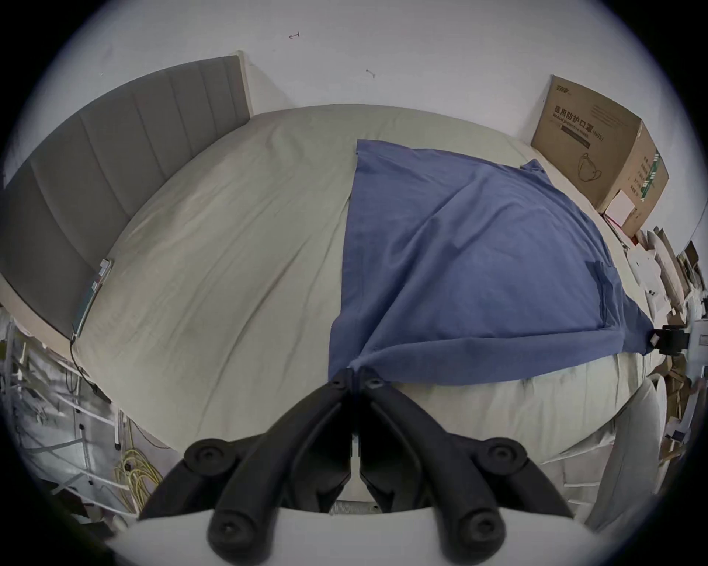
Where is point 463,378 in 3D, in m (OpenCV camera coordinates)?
(0.093, 0.080, 0.152)

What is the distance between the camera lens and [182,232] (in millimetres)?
248

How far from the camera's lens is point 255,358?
0.157 m

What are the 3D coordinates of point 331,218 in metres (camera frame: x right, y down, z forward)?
(-0.028, -0.081, 0.250)

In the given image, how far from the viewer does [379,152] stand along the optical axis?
0.362 metres

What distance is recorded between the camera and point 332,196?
27.7cm

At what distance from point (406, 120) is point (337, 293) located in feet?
2.300

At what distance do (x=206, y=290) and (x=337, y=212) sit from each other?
0.596 ft

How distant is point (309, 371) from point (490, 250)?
0.241m

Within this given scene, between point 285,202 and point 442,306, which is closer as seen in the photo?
point 442,306

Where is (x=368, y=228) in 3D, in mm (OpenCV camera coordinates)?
(17, -64, 237)

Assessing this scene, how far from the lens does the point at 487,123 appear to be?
2.322ft

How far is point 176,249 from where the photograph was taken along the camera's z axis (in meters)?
0.227

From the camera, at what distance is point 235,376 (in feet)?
0.481

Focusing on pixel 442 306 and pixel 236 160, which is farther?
pixel 236 160

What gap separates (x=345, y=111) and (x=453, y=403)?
0.908m

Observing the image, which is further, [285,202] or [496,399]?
[285,202]

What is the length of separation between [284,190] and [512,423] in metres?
0.396

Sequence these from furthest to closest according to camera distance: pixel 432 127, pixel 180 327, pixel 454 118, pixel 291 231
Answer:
pixel 454 118 → pixel 432 127 → pixel 291 231 → pixel 180 327

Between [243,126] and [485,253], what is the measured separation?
3.109 feet

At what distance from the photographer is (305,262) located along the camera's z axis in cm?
21.2

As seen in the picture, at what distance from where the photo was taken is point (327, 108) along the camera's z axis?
674 mm

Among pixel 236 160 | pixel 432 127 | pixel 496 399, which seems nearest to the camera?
pixel 496 399
